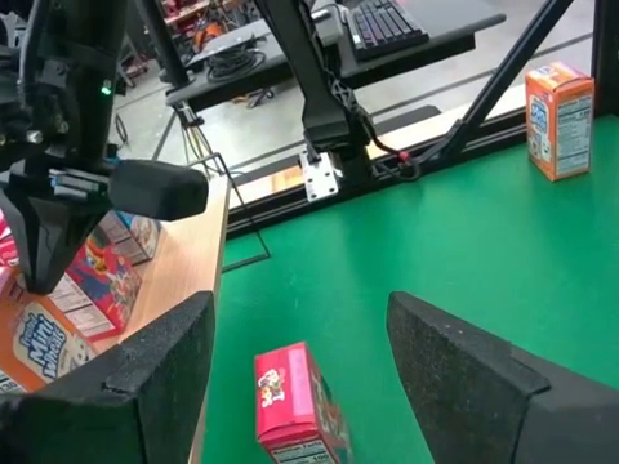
Is the orange box at (4, 343) positioned left of the gripper? (Y/N)
Y
what vertical direction in the picture gets the gripper away from the orange box at (4, 343), down or up?
up
